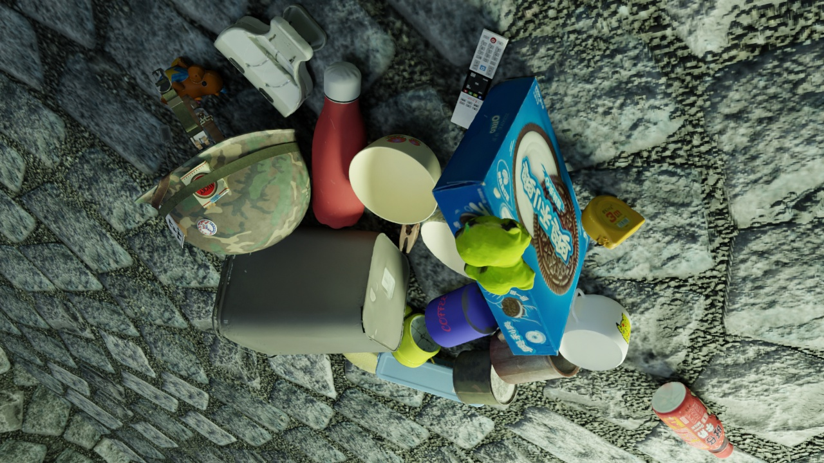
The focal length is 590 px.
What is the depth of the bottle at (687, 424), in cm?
87.1
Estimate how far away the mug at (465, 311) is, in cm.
90.4
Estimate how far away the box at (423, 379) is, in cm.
105.7
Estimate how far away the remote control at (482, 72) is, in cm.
65.6
